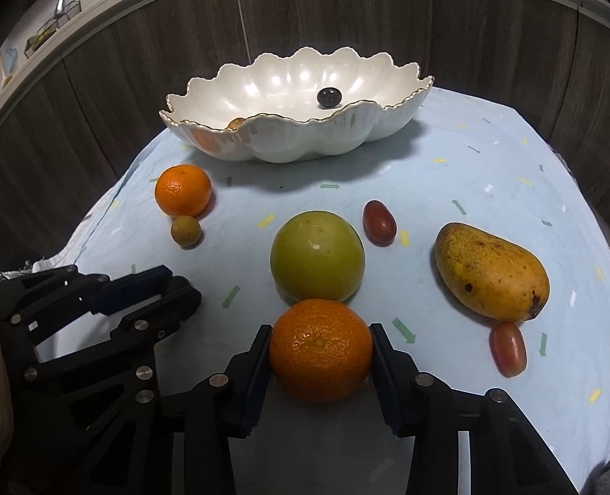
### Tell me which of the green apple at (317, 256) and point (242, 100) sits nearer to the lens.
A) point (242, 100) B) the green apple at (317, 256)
B) the green apple at (317, 256)

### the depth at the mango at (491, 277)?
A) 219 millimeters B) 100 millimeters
B) 100 millimeters

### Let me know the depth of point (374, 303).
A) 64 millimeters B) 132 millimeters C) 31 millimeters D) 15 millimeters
B) 132 millimeters

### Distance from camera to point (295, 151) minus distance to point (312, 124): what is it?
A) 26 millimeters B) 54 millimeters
A) 26 millimeters

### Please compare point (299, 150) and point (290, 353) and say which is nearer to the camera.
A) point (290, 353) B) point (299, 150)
A) point (290, 353)

